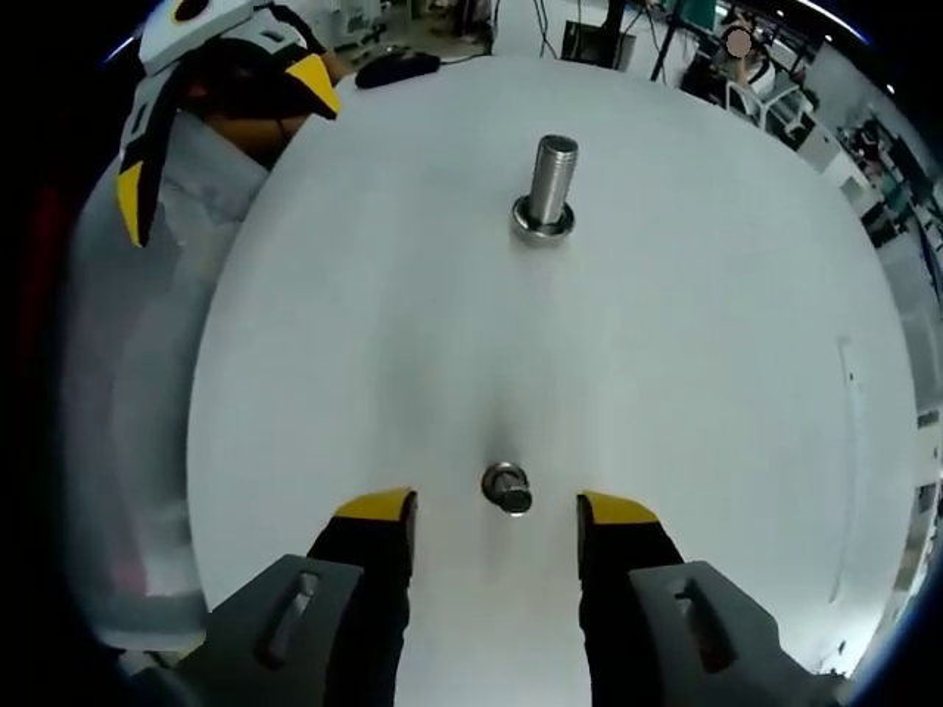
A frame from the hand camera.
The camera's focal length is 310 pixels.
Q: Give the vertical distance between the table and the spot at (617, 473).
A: About 0 millimetres
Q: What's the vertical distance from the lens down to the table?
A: About 146 millimetres
